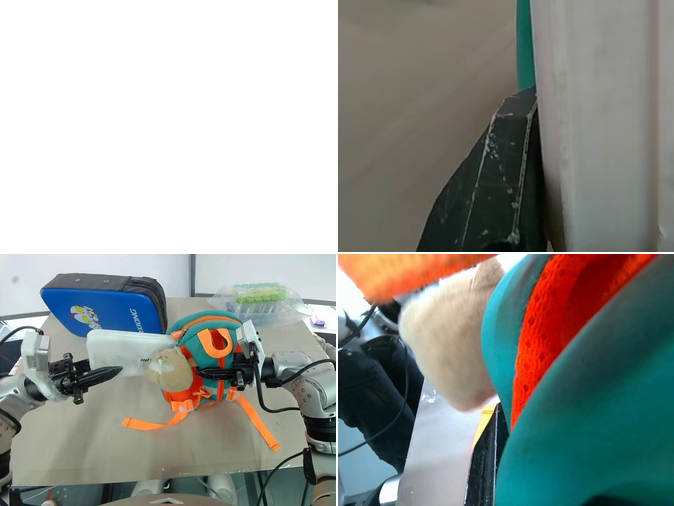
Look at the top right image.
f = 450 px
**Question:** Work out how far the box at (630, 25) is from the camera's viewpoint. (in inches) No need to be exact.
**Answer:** Estimated at 2 in.

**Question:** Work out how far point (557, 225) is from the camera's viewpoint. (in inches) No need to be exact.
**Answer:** Estimated at 3 in.

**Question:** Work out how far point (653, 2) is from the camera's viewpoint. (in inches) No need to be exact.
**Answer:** Estimated at 2 in.

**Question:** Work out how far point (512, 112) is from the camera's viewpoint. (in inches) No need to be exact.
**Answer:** Estimated at 3 in.

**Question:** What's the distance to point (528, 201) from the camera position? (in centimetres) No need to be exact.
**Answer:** 6 cm.

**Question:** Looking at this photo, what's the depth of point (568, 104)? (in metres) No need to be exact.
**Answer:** Approximately 0.06 m.

